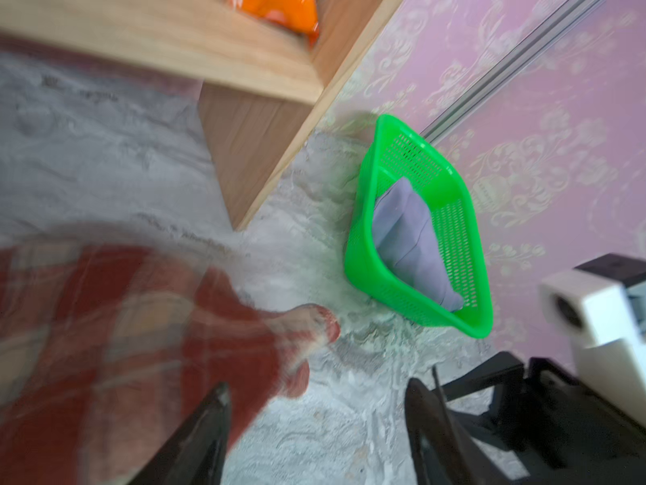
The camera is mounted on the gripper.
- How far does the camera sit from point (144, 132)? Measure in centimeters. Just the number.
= 34.3
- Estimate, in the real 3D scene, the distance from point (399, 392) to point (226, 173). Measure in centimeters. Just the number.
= 37.2
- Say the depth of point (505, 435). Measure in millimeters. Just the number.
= 212
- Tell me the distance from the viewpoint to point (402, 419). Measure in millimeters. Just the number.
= 379
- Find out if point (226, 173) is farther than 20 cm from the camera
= Yes.
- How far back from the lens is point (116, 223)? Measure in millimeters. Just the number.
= 282
